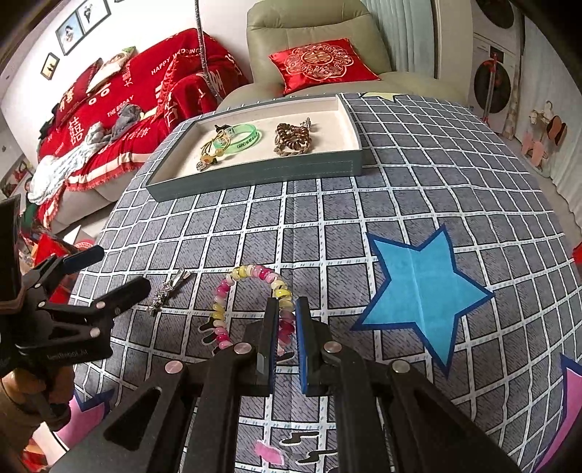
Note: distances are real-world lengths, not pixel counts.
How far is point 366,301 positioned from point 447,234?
0.11m

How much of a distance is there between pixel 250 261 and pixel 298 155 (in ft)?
0.39

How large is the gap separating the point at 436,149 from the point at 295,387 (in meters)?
0.34

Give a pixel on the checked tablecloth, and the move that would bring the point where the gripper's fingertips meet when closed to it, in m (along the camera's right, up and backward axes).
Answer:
(327, 218), offset (0.040, 0.066, -0.083)

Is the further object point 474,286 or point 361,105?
point 361,105

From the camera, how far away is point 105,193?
43.12 inches

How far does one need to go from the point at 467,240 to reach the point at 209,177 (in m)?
0.29

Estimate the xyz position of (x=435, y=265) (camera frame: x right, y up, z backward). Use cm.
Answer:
(13.0, -1.5, -16.2)

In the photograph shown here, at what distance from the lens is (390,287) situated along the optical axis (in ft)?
0.53

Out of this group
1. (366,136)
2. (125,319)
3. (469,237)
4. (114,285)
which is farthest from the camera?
(366,136)

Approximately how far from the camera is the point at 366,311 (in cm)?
15.6

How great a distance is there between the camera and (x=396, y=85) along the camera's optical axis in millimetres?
617

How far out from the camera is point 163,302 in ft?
0.64

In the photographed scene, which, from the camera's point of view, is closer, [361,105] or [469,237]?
[469,237]

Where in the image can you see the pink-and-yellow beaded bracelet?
(232, 291)

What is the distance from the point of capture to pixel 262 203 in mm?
242

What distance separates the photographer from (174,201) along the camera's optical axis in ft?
0.94

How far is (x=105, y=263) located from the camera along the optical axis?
25.3cm

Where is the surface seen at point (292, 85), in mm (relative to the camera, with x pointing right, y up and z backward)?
(30, 674, -745)
